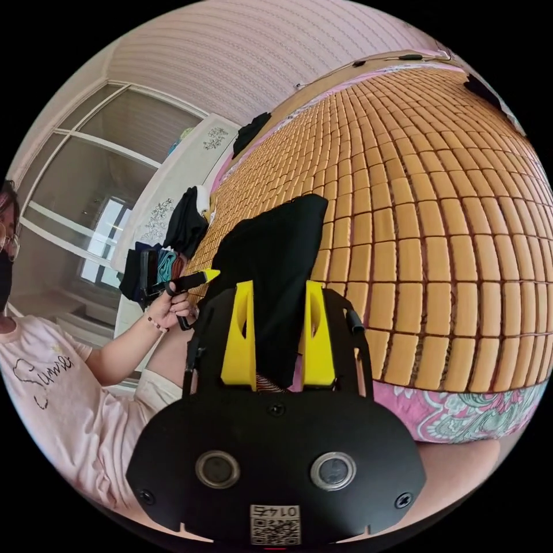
Could you estimate how far the surface at [404, 317] is from the camera (centimetres)? Number only. -> 11.0
How far does the surface at [158, 156] lie from the point of view of this shot (centimetres)? Number only. -> 99.3
Is the surface at [387, 383] more than 7 cm from where the picture was taken? -> Yep
Please determine how far apart the surface at [209, 175] and the surface at [175, 370] are. In centimetres, please. Number only. -> 150.3
The surface at [387, 383] and the surface at [332, 165]: distance (centimetres)? Number only. -> 31.9
distance camera the surface at [209, 175]
In centimetres, please. Number only. -> 120.2
What is the distance between the surface at [346, 372] and the surface at [404, 317], measured point to point (centimetres)? Number only. -> 9.5
does the surface at [175, 370] exceed 80 cm in distance from the camera -> Nope
